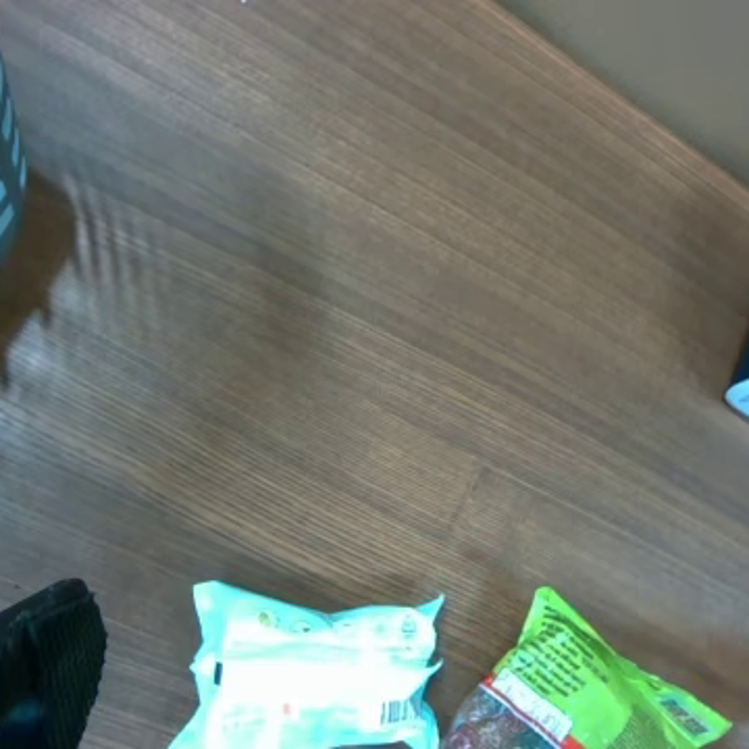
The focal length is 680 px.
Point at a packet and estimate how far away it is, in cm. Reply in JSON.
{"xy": [311, 677], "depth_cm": 31.1}
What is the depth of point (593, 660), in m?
0.354
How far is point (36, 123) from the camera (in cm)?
34.7
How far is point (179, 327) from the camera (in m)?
0.353
